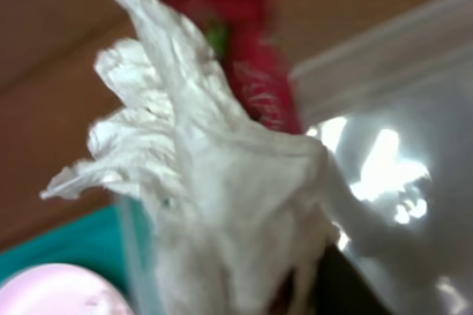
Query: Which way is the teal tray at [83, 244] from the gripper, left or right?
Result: left
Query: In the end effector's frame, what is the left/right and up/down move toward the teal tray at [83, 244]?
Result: left 181 mm; down 173 mm
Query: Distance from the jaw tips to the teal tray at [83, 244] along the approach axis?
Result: approximately 181 mm
